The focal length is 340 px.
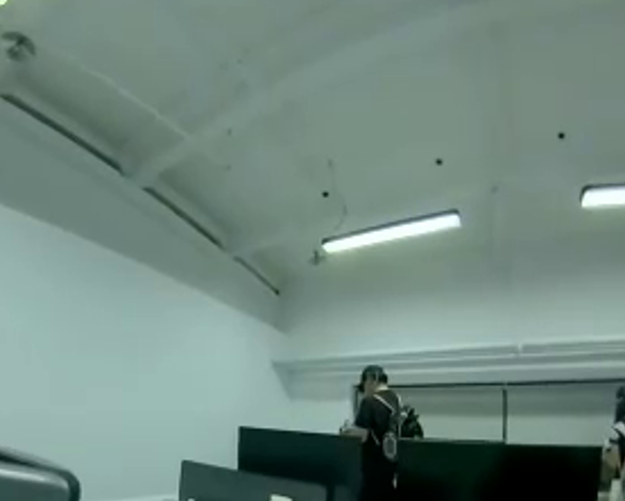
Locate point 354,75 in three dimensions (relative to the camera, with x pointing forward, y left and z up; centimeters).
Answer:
(268.5, -35.7, 125.7)

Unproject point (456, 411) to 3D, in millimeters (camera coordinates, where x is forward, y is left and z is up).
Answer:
(4061, -1853, -1762)

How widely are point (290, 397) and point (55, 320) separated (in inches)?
139.81

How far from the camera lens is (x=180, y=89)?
261.4cm

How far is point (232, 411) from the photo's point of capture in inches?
130.04

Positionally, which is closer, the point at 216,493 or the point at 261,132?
the point at 216,493

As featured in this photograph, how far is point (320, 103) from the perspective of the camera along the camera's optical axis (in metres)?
2.866

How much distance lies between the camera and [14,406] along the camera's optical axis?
131.4 cm

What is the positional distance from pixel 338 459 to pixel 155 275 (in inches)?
89.55

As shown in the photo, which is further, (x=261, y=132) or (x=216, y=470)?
(x=261, y=132)

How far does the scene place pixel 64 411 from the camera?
1611mm

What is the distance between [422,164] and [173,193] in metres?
2.364

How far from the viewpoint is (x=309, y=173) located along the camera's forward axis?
3.510 m

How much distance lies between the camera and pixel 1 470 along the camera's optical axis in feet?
0.260

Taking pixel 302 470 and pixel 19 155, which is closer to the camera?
pixel 302 470

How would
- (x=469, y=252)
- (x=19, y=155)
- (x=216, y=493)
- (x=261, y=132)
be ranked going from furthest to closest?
1. (x=469, y=252)
2. (x=261, y=132)
3. (x=19, y=155)
4. (x=216, y=493)

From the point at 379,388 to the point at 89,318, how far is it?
2321mm

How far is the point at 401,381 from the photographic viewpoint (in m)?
4.422

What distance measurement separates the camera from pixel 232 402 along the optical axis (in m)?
3.352

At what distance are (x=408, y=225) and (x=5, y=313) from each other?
10.296ft

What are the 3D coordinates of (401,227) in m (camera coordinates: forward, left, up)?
(3.201, -0.753, 0.202)

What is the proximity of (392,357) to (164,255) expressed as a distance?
2691 millimetres

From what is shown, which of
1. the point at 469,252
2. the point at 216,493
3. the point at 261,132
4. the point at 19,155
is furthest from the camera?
the point at 469,252
